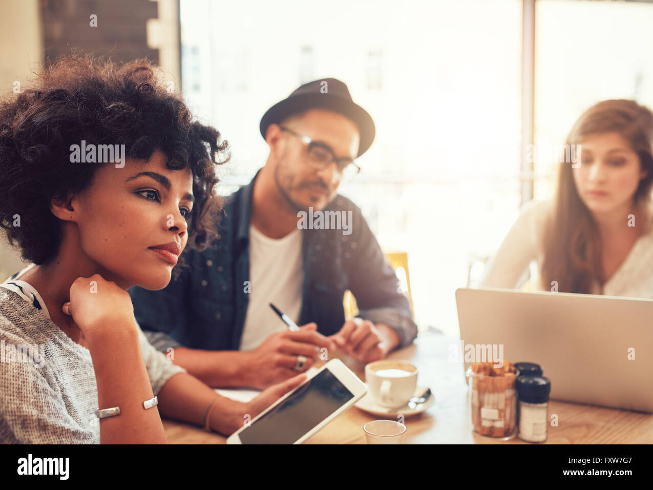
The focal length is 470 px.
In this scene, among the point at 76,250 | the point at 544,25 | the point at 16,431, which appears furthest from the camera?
the point at 544,25

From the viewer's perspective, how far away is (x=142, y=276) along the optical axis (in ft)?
2.38

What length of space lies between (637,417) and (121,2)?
10.5ft

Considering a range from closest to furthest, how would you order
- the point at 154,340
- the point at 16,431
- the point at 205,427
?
1. the point at 16,431
2. the point at 205,427
3. the point at 154,340

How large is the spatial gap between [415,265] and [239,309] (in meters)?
3.42

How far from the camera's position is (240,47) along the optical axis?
14.4 ft

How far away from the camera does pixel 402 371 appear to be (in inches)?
40.1

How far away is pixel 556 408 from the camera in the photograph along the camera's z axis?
0.99 meters

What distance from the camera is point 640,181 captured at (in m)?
1.68

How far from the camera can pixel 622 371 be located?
938mm

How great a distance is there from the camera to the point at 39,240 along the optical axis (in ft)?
2.48

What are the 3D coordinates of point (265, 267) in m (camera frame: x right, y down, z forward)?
(-0.22, 0.08, 1.69)

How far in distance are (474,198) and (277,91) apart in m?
2.06

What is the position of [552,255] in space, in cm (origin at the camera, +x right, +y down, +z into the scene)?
(85, 4, 176)

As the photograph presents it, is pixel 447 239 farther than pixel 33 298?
Yes

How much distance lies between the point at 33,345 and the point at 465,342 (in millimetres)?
831

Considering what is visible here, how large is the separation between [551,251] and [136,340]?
155 centimetres

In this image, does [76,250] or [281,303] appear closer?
[76,250]

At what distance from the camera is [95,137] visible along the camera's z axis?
0.74 m

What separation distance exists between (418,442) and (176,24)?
3.07 m

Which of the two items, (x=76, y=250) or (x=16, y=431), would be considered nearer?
(x=16, y=431)

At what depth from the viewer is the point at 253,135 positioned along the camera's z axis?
3.84m

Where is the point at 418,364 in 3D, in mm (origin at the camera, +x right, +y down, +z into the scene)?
(251, 326, 1285)
